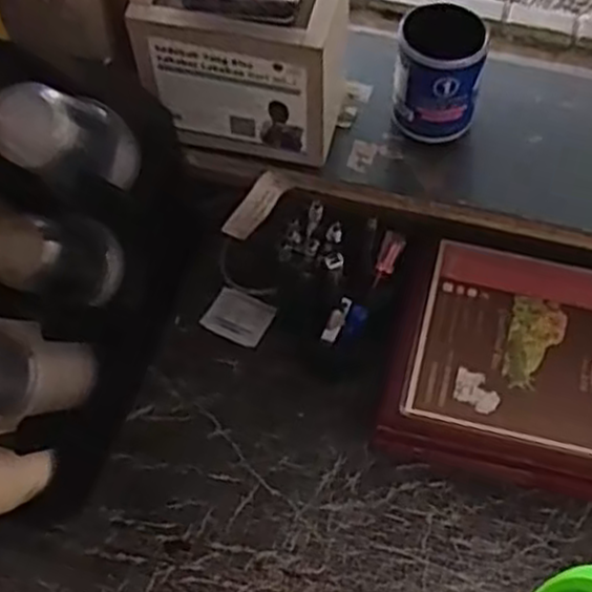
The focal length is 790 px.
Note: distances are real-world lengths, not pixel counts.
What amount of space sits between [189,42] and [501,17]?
2.102 metres

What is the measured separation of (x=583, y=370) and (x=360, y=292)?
23.5cm

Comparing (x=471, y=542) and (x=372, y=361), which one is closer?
(x=471, y=542)

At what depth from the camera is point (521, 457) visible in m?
0.749

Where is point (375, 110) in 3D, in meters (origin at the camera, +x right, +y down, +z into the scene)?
(0.082, -0.188, 0.820)

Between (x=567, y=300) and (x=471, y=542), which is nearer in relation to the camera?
(x=471, y=542)

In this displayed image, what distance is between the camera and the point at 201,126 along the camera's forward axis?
75.9cm

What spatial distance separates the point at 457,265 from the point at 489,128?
141mm

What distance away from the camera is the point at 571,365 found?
76.8cm

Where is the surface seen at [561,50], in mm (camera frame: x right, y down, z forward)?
(838, -772, 2521)

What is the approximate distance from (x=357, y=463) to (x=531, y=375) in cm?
19.4

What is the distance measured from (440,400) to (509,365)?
0.264 ft

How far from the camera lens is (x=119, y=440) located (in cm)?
79.6

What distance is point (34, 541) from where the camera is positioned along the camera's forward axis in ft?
2.458

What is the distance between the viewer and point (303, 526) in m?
0.748

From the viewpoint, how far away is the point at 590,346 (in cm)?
78.1

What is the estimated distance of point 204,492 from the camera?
769 millimetres

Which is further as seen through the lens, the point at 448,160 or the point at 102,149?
the point at 448,160

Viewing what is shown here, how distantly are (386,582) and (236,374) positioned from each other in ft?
0.867

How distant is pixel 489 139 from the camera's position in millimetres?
790

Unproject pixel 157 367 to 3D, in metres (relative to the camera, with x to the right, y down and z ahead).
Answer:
(-0.146, 0.077, 0.839)
